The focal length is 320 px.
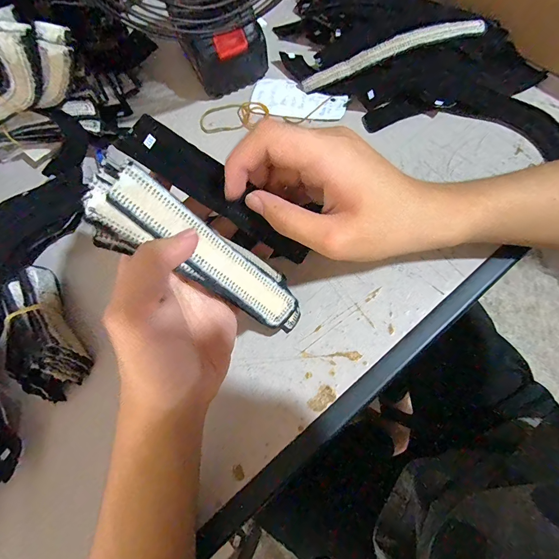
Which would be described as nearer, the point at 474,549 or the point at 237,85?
the point at 474,549

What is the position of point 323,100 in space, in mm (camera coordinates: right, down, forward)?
(48, -192, 347)

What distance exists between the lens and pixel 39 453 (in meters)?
0.25

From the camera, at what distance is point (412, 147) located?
1.068 ft

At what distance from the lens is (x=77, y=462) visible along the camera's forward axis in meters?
0.26

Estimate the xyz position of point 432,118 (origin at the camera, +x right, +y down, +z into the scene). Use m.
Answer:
(0.159, -0.167, 0.336)

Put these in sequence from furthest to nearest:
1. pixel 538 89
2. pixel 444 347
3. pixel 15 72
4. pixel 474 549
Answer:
1. pixel 444 347
2. pixel 538 89
3. pixel 474 549
4. pixel 15 72

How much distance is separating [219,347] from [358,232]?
0.11 m

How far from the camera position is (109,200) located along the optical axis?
176mm

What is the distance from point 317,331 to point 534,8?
1.265 feet

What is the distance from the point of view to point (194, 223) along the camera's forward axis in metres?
0.20

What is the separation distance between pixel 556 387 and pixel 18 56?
4.278ft

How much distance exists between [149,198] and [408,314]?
0.22 meters

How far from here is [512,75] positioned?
1.096 feet

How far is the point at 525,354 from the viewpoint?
99.0cm

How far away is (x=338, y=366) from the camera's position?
26.4 centimetres

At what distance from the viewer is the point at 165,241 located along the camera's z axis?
172 mm

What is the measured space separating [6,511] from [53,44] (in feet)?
1.15

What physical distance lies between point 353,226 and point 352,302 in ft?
0.34

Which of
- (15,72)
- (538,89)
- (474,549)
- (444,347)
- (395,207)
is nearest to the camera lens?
(395,207)

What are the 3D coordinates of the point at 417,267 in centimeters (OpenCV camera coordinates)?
(12.1, -1.0, 28.5)

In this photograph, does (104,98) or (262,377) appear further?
(104,98)

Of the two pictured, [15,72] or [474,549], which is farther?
[474,549]
